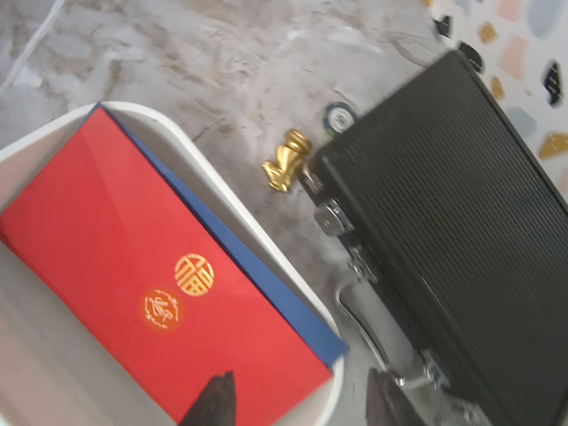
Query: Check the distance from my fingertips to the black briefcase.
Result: approximately 23.6 cm
